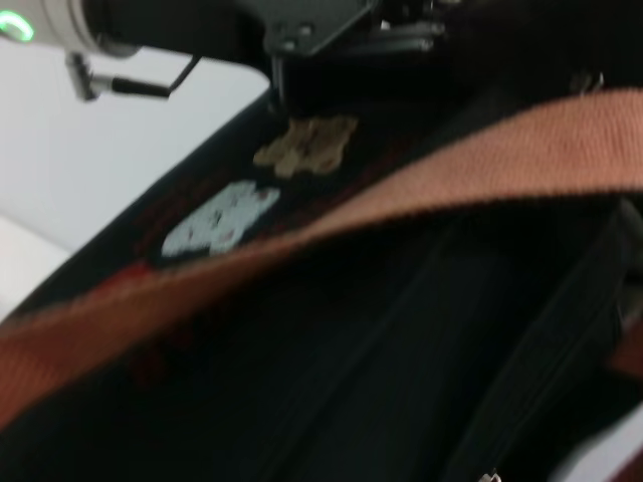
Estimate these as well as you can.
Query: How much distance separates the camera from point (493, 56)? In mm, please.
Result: Close to 162 mm.
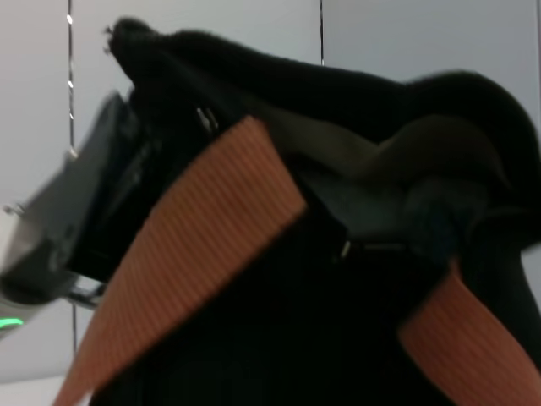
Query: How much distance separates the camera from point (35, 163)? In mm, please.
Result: Close to 671 mm.
